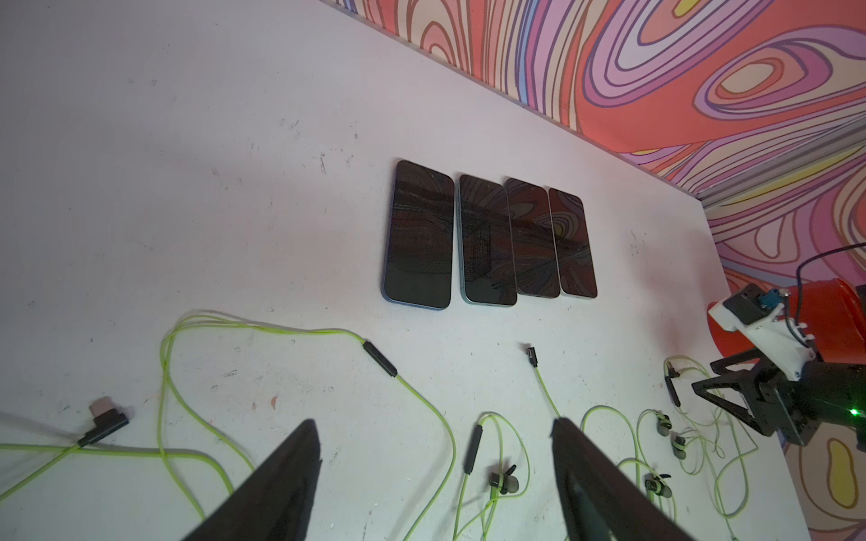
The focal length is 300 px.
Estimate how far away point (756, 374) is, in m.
0.352
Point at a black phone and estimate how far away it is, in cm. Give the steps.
Pixel: (536, 271)
Edges: (526, 182), (539, 296)
Apparent size = √((539 − 526)² + (296 − 182)²) = 115 px
Physical size ≈ 14.9 cm
Distance = focal length × physical size / apparent size = 300 × 14.9 / 115 = 38.9 cm
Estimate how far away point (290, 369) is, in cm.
23.0
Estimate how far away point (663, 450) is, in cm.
38.5
